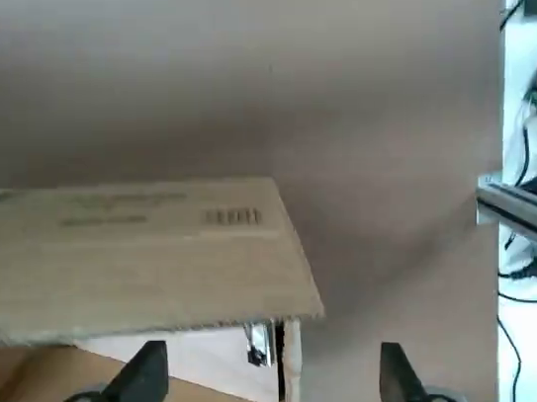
The forward offset of the clip located at (257, 344) from the gripper's fingertips along the approach axis is 24.6 centimetres.
